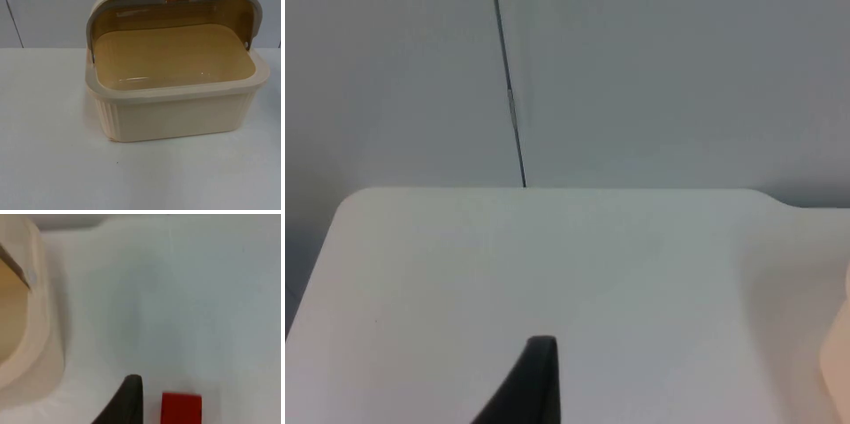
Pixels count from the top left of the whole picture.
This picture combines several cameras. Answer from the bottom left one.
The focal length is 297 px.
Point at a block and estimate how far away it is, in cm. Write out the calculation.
Location: (181, 407)
Opposite edges: (161, 408), (201, 408)
Apparent size = 201 - 161 = 40 px
Physical size: about 4.8 cm
Distance from the camera = focal length * physical size / apparent size = 297 * 4.8 / 40 = 35.6 cm
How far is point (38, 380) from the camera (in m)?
0.351
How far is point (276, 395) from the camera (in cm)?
41.6
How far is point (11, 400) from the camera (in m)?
0.373
